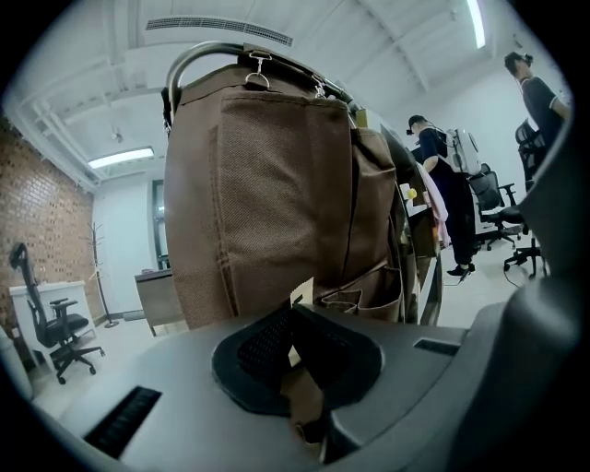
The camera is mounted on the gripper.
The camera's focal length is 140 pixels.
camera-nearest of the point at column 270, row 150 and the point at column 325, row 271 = The point at column 270, row 150.
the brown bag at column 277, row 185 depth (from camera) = 0.096 m.
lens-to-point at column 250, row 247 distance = 0.093 m.
